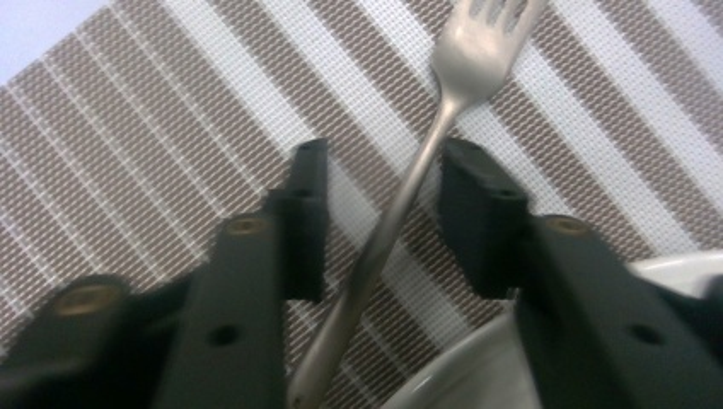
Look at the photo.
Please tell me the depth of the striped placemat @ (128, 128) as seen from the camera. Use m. The camera sees the striped placemat @ (128, 128) at a depth of 0.105 metres.
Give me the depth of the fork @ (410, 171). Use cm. The distance from the camera to the fork @ (410, 171) is 10.5 centimetres.
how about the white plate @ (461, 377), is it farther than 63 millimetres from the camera yes
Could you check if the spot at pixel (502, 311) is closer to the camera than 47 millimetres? no
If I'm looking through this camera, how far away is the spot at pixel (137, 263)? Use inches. The distance between the lens and the spot at pixel (137, 263) is 4.1 inches.
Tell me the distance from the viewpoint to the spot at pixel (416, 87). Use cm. From the lens, the spot at pixel (416, 87) is about 10.7 centimetres away.
